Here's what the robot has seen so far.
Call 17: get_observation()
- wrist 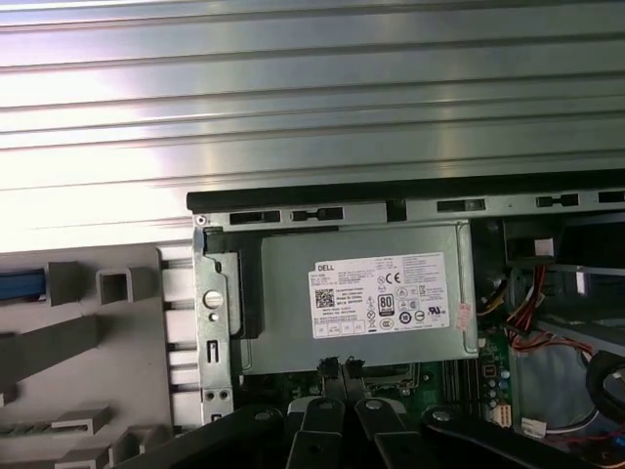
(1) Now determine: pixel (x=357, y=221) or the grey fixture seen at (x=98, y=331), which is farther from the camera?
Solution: The grey fixture seen at (x=98, y=331)
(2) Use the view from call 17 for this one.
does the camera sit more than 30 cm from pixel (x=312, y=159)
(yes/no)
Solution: Yes
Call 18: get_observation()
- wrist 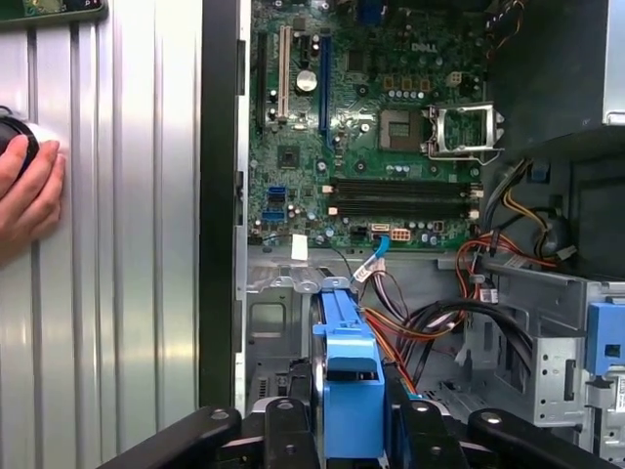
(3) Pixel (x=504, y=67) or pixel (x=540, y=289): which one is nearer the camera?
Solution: Pixel (x=540, y=289)
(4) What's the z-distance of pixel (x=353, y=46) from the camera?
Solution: 38.2 cm
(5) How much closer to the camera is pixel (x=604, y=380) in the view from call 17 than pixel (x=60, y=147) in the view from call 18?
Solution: 6.1 cm
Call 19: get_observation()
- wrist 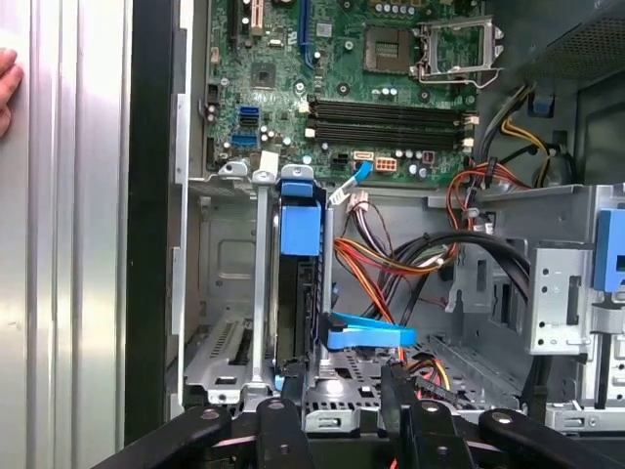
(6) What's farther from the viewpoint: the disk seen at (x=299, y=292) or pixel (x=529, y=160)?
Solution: Pixel (x=529, y=160)
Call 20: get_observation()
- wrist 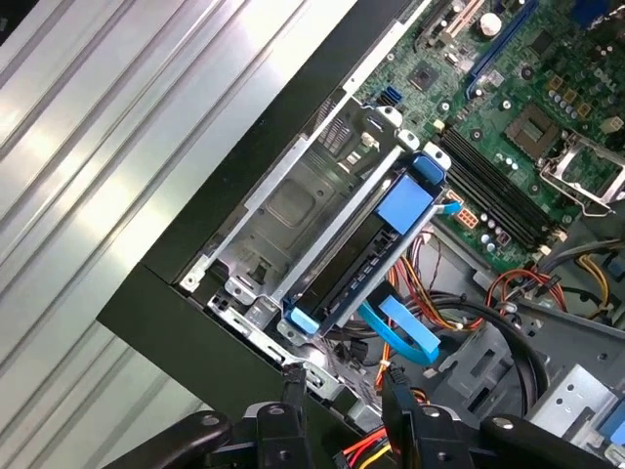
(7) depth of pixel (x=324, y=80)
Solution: 19.5 cm
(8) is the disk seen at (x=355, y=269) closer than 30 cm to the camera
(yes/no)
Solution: Yes
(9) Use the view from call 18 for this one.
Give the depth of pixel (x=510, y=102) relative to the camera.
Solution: 36.2 cm
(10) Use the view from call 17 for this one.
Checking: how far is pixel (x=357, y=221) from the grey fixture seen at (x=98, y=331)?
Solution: 28.9 cm
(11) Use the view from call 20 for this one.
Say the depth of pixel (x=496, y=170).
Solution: 36.5 cm
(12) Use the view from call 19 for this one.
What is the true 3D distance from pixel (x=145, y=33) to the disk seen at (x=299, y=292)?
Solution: 15.1 cm
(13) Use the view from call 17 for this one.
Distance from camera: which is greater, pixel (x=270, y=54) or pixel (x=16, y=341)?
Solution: Pixel (x=270, y=54)
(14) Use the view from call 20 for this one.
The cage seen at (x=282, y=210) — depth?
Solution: 37.4 cm
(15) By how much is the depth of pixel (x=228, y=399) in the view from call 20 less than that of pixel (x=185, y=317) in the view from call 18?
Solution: 19.9 cm
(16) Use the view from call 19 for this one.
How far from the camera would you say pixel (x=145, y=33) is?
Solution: 18.3 cm
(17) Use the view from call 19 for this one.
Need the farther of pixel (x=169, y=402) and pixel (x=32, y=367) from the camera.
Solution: Pixel (x=32, y=367)
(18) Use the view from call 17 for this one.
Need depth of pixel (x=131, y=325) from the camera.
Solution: 36.1 cm
